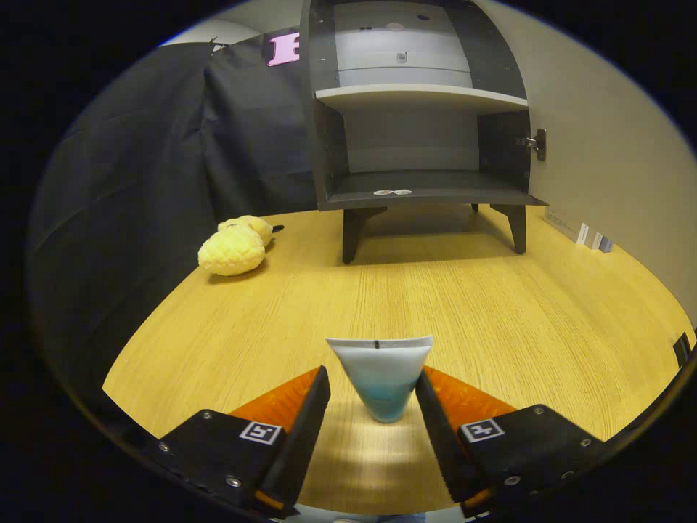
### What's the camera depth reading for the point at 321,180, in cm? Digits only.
31.4

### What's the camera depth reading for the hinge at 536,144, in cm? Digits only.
22.4

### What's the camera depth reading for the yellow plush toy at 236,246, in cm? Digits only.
40.5

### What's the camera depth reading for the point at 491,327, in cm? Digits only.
21.9

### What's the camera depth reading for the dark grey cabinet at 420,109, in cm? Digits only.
38.5

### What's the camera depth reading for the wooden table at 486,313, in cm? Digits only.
24.1

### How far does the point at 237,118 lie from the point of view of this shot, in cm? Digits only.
68.3

